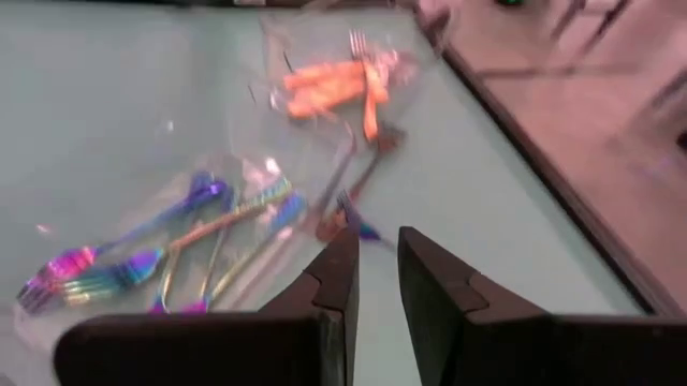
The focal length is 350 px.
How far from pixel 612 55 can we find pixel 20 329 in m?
3.829

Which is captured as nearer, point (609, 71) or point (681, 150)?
point (681, 150)

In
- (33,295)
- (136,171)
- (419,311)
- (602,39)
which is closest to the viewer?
(419,311)

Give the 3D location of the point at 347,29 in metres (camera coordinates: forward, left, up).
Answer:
(0.594, -0.007, 0.281)

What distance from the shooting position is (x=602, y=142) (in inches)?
80.43

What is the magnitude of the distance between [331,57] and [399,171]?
0.235m

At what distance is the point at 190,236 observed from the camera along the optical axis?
1.009 ft

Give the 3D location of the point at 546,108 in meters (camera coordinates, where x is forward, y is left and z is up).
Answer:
(2.155, -1.272, 0.529)

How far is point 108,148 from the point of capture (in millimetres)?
358

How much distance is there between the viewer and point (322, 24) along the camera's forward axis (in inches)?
23.24

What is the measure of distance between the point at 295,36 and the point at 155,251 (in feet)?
1.328

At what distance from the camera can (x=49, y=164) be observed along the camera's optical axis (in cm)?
33.5

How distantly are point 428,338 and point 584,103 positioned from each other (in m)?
2.802

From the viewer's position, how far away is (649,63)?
286.8 centimetres

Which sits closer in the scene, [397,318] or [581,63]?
[397,318]

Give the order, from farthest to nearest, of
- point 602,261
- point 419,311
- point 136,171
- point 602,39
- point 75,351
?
point 602,39 > point 602,261 > point 136,171 > point 419,311 > point 75,351

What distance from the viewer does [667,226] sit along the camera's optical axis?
1.688 m

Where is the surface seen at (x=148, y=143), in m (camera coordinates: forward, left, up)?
(0.371, 0.209, 0.054)

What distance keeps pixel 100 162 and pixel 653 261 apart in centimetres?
203.8

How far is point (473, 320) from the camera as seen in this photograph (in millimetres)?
58

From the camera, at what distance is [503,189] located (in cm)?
42.8

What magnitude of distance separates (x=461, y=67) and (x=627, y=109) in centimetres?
253.4

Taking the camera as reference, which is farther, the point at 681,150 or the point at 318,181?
the point at 681,150
